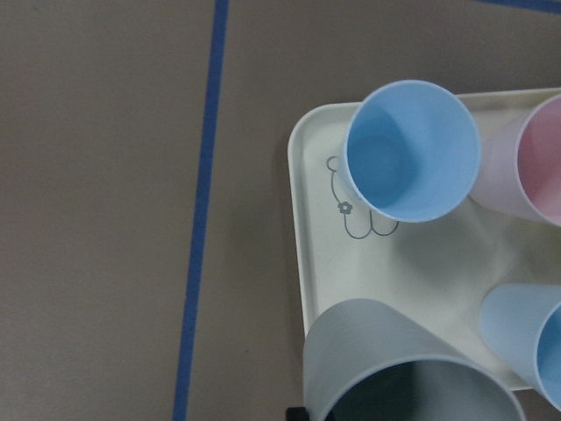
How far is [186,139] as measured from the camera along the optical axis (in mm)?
299

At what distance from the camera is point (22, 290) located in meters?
0.295

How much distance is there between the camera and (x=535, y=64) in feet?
1.026

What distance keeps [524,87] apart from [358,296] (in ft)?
0.675

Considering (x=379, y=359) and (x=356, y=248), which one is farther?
(x=356, y=248)

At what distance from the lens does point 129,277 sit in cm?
29.9

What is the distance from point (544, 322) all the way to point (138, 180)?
276 mm

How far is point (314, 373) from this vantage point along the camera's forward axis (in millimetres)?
176

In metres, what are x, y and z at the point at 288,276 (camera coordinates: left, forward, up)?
(-0.006, 0.305, -0.048)

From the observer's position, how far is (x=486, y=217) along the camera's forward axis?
311 mm

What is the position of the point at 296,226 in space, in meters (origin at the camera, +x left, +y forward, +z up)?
(-0.011, 0.293, -0.010)

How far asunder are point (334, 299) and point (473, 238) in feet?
0.382

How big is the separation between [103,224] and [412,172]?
22.7 cm

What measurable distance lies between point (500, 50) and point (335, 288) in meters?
0.221

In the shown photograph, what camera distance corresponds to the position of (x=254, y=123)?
302 mm

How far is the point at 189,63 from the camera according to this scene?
0.980ft

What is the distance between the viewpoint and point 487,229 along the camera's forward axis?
0.311 meters

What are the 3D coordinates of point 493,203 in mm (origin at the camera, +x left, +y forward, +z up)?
(-142, 271, 7)

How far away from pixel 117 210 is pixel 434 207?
0.217 m
